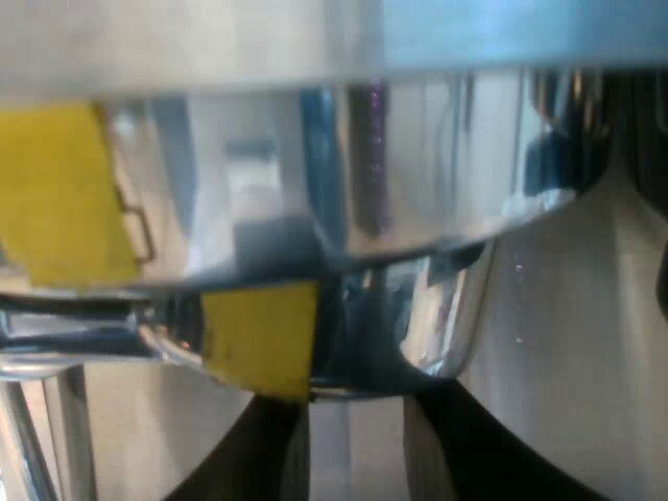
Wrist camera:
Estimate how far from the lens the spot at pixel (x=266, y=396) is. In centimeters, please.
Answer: 9 centimeters
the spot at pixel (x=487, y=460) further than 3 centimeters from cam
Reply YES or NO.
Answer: YES
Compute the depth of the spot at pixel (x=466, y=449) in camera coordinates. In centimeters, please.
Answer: 8 centimeters
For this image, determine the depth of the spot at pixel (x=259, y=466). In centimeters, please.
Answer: 8 centimeters
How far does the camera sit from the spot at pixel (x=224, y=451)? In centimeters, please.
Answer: 8 centimeters
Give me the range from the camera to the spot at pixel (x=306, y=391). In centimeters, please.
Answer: 9 centimeters
